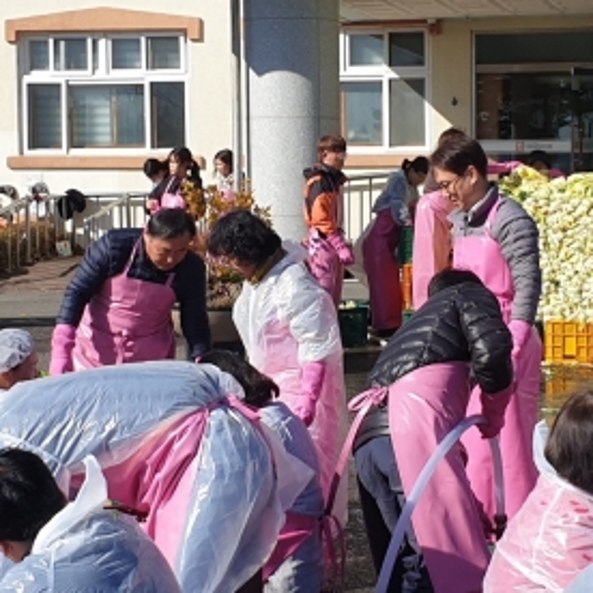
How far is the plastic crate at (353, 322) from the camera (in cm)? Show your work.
Opposite edges: (352, 301), (356, 347)
Actual size ≈ 37.4 cm
Apparent size = √((356 - 352)² + (347 - 301)²) = 46 px
Focal length ≈ 1760 px
Depth = focal length · actual size / apparent size = 1760 · 37.4 / 46 = 1431.0 cm
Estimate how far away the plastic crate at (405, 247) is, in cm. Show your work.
Opposite edges: (406, 226), (403, 264)
Actual size ≈ 36.1 cm
Apparent size = √((406 - 403)² + (264 - 226)²) = 38 px
Depth = focal length · actual size / apparent size = 1760 · 36.1 / 38 = 1672.0 cm
